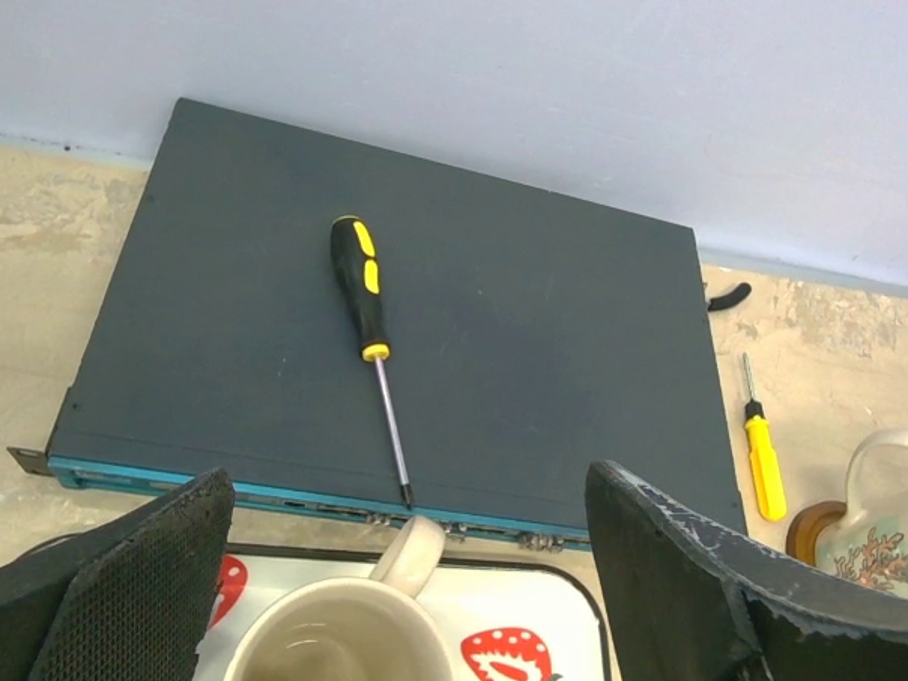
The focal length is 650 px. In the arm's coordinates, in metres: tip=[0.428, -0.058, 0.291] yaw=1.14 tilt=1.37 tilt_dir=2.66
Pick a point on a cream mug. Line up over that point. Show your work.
Cream mug: at (342, 657)
Going straight down, the gripper lands at: (328, 596)
Error right in the image ≈ 0.023 m
Error up in the image ≈ -0.010 m
Image right, in the arm's axes = (cos(yaw), sin(yaw)) = (cos(1.14), sin(1.14)) = (0.418, 0.909)
Image up, in the arm's axes = (-sin(yaw), cos(yaw)) = (-0.909, 0.418)
Move = error right × image right + error up × image up = 0.023 × (0.418, 0.909) + (-0.010) × (-0.909, 0.418) = (0.019, 0.017) m
New position = tip + move = (0.428, -0.058) + (0.019, 0.017) = (0.447, -0.041) m
Length of the move = √(0.019² + 0.017²) = 0.025 m
Lined up to begin with (within 0.02 m)? 0.025 ≥ 0.02, so no
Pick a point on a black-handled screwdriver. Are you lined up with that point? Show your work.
Black-handled screwdriver: at (355, 263)
Going straight down, the gripper lands at: (328, 596)
Error right in the image ≈ 0.004 m
Error up in the image ≈ 0.221 m
Image right, in the arm's axes = (cos(yaw), sin(yaw)) = (cos(1.14), sin(1.14)) = (0.418, 0.909)
Image up, in the arm's axes = (-sin(yaw), cos(yaw)) = (-0.909, 0.418)
Move = error right × image right + error up × image up = 0.004 × (0.418, 0.909) + 0.221 × (-0.909, 0.418) = (-0.199, 0.096) m
New position = tip + move = (0.428, -0.058) + (-0.199, 0.096) = (0.229, 0.038) m
Length of the move = √((-0.199)² + 0.096²) = 0.221 m
Lined up (within 0.02 m)? 0.221 ≥ 0.02, so no
